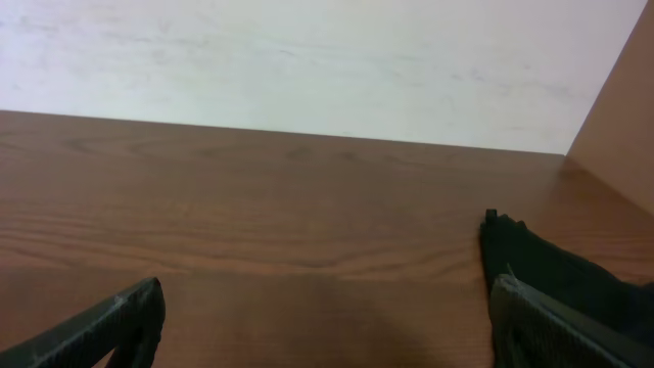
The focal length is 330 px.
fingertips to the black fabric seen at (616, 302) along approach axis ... 7 in
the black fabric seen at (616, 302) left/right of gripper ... right
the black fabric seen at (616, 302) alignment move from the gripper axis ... 12 in right; 7 in down
